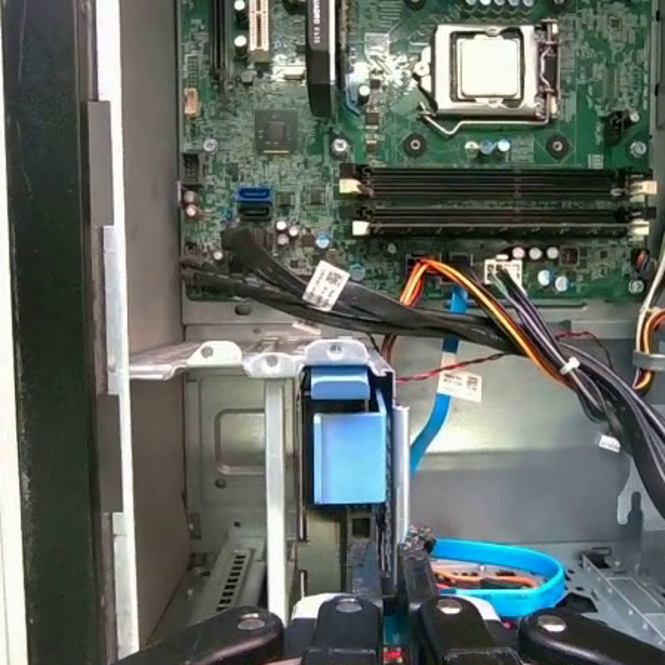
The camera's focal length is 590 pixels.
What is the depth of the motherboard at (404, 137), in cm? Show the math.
Real size ≈ 24.4 cm
Opposite edges: (181, 137), (649, 137)
Apparent size = 649 − 181 = 468 px
Depth = focal length × real size ÷ apparent size = 590 × 24.4 ÷ 468 = 30.8 cm
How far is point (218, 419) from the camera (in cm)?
32.1
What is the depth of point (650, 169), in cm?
30.8
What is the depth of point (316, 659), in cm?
9.3
